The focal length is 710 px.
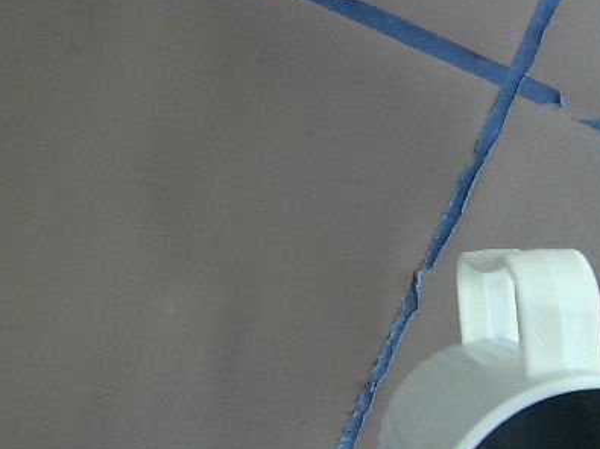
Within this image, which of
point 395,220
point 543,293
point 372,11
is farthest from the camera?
point 395,220

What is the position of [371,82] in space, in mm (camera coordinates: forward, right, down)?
(338, 34, -68)

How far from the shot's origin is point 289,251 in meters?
0.35

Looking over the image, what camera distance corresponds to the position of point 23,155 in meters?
0.33

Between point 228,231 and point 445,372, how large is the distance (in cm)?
17.9

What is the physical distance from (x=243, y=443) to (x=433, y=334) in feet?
0.38

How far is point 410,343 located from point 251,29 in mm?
179

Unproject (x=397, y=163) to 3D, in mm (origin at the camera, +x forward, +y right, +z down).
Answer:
(348, 48, -31)

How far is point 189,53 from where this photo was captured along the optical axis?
1.078 ft

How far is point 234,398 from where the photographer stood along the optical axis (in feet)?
1.21

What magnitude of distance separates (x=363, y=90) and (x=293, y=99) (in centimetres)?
3.4

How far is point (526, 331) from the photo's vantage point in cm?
14.6

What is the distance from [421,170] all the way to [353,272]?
0.203 feet

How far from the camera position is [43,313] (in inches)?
13.84

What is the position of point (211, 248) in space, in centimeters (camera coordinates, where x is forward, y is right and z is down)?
(35.1, -4.3, 1.2)

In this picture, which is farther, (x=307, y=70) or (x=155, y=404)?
(x=155, y=404)

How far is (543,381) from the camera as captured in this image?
14.3 cm

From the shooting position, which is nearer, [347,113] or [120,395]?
[347,113]

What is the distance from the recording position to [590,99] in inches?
13.68

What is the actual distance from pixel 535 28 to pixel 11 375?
0.31 metres

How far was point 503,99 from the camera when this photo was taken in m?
0.34

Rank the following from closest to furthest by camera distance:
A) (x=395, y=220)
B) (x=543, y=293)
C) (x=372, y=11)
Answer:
(x=543, y=293), (x=372, y=11), (x=395, y=220)

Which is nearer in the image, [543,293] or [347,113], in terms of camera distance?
[543,293]
